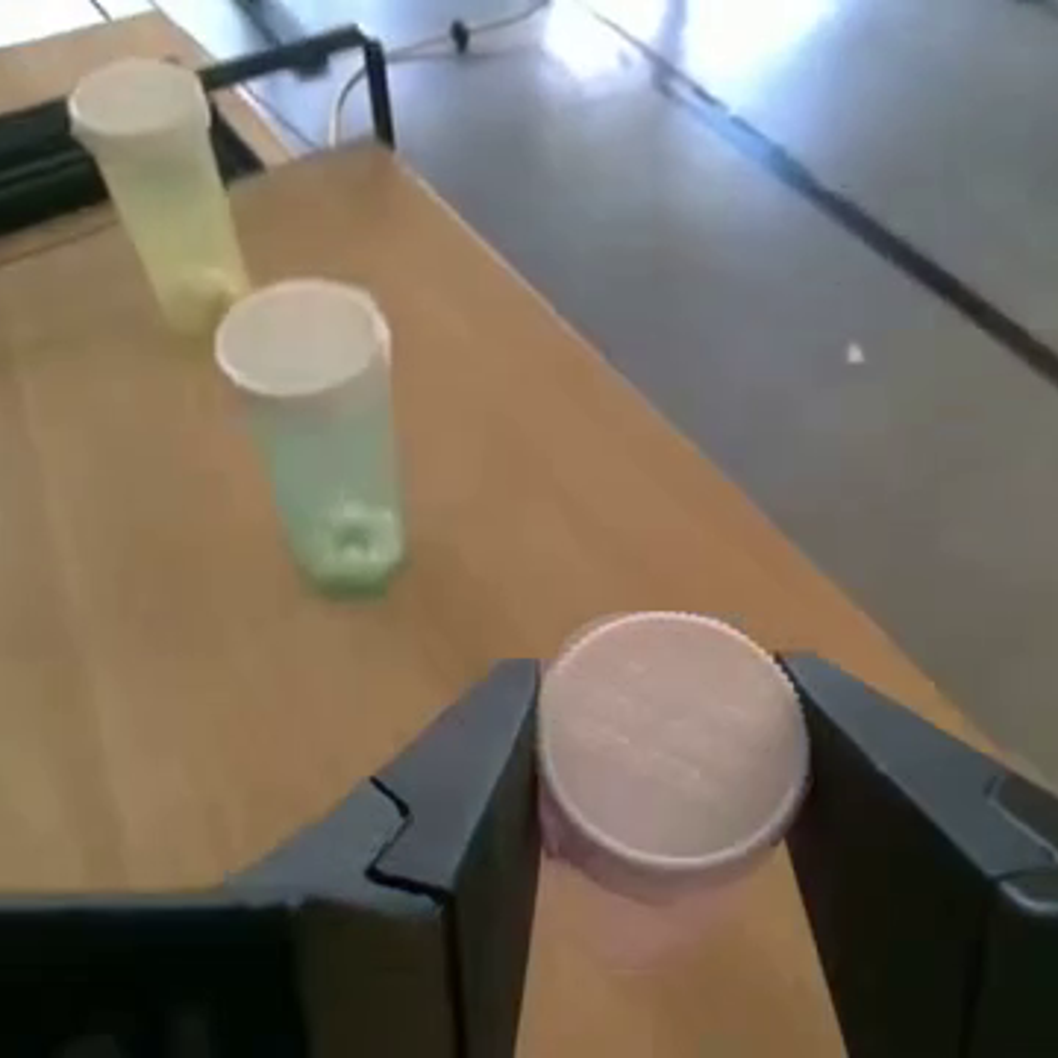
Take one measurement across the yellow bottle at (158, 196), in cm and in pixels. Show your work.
Actual span ≈ 2.6 cm
Endpoints: (119, 216), (219, 166)
Span in the image = sqrt((219 - 119)^2 + (216 - 166)^2) = 112 px
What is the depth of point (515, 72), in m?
2.152
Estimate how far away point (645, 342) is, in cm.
165.2
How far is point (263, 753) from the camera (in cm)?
17.6
